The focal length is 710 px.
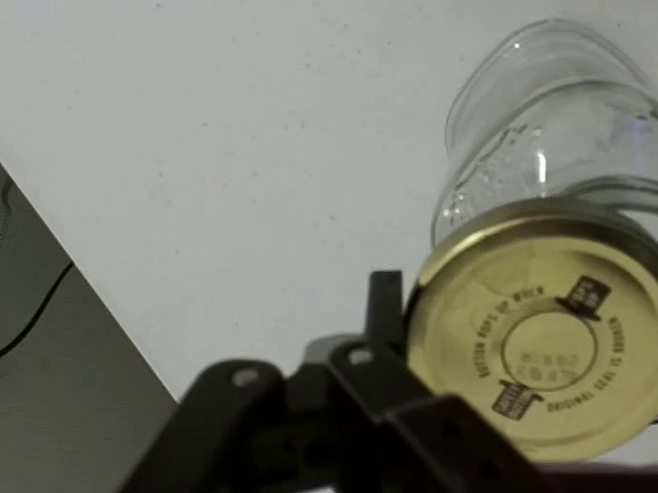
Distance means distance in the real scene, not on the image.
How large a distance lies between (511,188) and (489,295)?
3.9 centimetres

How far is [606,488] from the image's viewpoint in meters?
0.089

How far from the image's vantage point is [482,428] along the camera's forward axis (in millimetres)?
94

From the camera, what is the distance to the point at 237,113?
1.117 feet

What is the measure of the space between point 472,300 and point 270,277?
0.227m

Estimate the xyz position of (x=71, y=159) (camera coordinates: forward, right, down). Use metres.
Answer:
(0.371, -0.126, -0.043)

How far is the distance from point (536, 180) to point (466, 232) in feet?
0.117

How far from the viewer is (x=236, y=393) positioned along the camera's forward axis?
11.2 centimetres

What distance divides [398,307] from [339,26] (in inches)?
7.98

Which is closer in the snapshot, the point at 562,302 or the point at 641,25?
the point at 562,302

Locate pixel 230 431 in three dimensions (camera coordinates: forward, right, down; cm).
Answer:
(10.3, -1.4, 2.6)

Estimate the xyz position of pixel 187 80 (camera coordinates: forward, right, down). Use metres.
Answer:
(0.339, -0.064, -0.077)

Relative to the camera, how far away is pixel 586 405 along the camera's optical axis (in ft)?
0.529

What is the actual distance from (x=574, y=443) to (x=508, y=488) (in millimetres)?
93

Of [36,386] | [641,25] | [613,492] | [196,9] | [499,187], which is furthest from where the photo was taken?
[36,386]

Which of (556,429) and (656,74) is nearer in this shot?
(556,429)

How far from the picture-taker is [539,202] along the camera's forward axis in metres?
0.155

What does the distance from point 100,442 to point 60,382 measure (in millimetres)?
91

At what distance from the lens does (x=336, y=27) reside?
0.313 metres

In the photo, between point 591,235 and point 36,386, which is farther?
point 36,386

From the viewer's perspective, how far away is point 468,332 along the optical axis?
0.526 ft

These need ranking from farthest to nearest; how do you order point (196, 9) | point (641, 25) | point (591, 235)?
point (196, 9)
point (641, 25)
point (591, 235)

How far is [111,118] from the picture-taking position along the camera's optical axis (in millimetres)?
357
